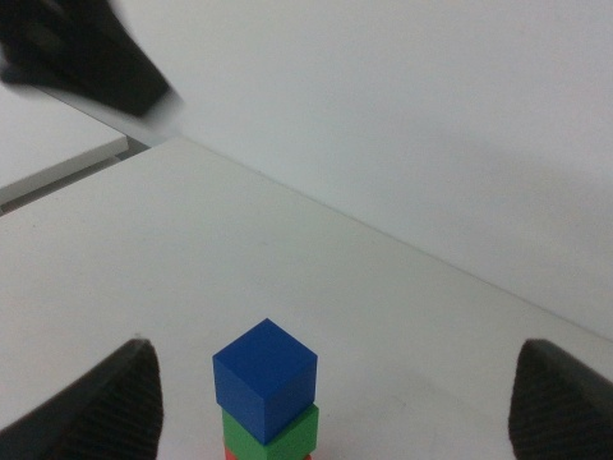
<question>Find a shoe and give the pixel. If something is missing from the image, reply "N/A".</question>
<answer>N/A</answer>
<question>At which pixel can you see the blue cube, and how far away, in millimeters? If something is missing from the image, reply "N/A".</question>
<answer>(266,375), 365 mm</answer>
